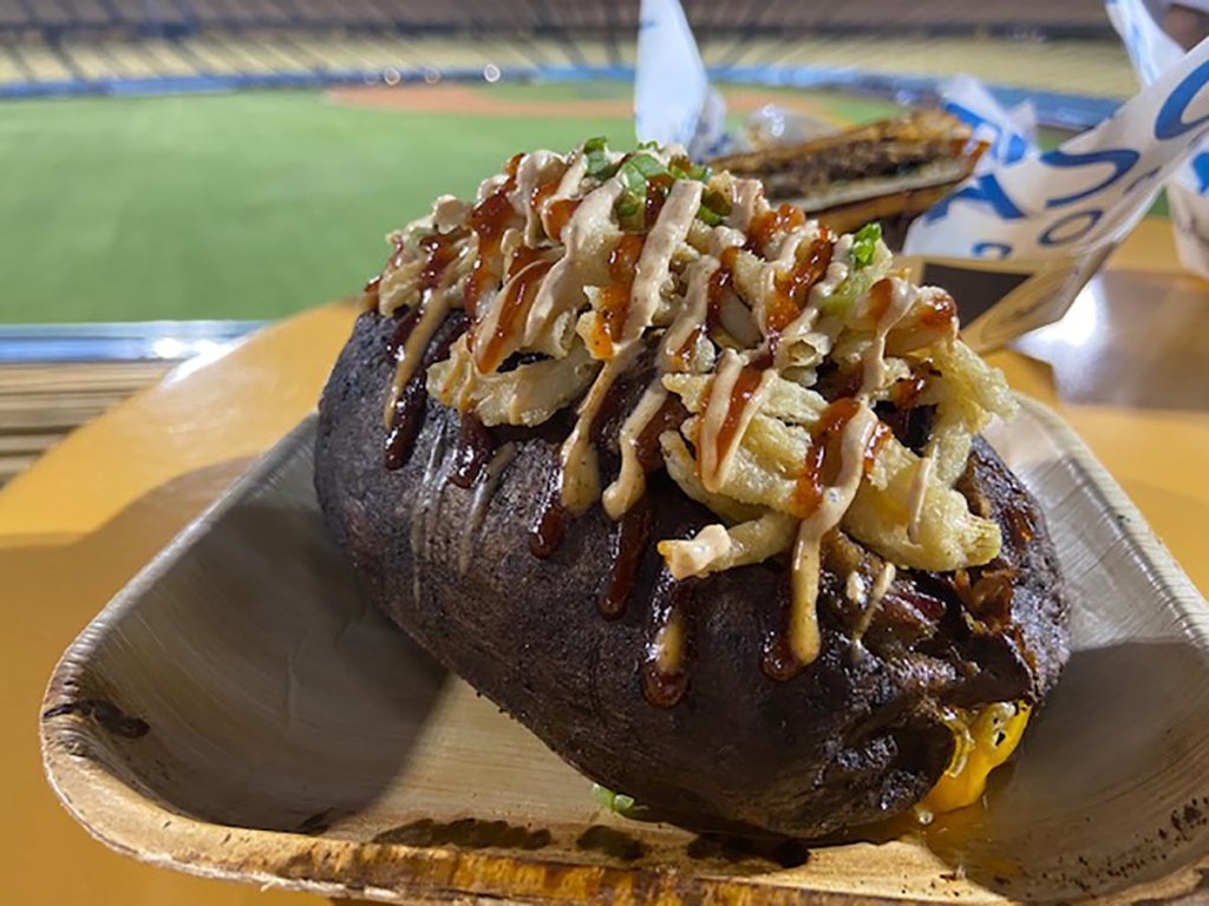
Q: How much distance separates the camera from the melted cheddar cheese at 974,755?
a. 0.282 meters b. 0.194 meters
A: a
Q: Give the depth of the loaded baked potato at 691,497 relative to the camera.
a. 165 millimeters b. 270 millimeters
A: b
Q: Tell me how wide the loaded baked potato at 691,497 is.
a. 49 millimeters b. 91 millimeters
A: b
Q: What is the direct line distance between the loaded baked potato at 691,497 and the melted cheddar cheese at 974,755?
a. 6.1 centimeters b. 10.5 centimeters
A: a
